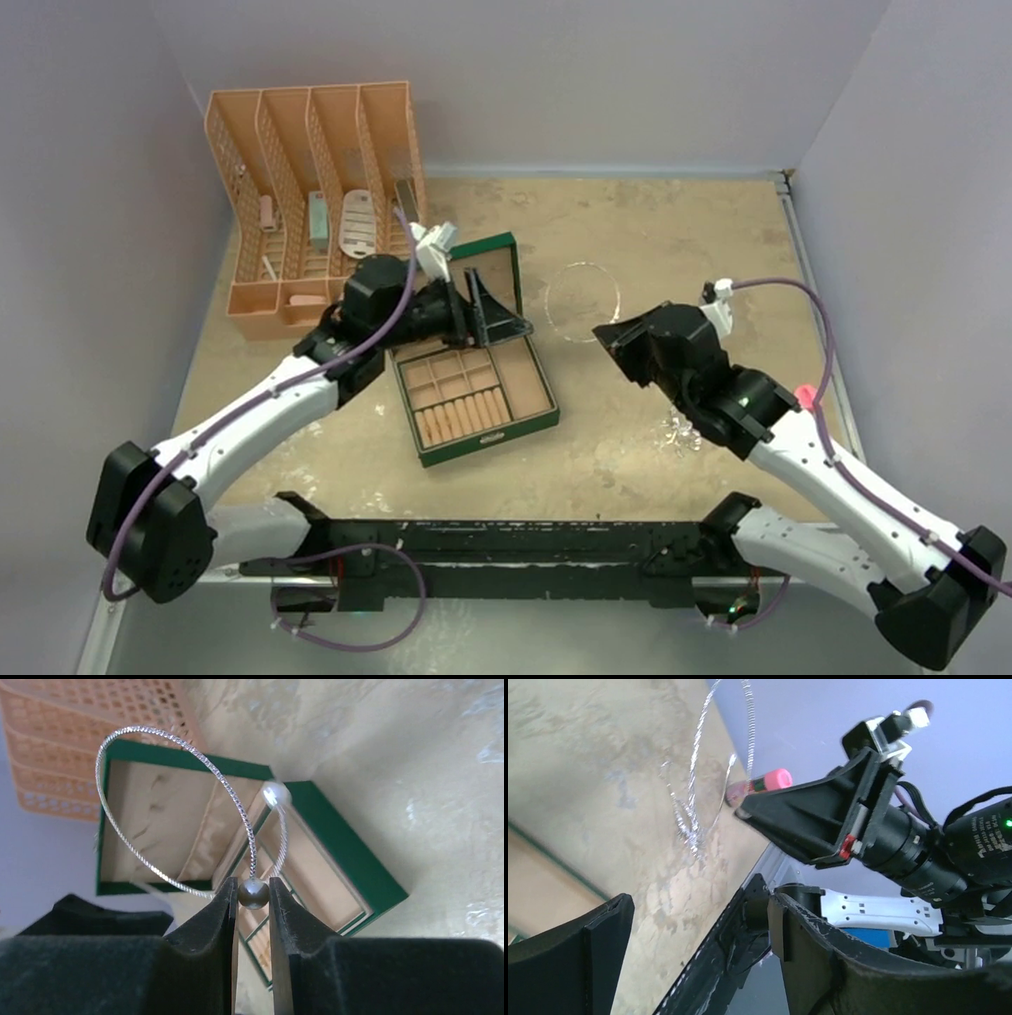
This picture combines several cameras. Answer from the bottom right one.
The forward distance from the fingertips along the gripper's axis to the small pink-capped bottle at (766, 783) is 383 millimetres.
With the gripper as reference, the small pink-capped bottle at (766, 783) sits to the right.
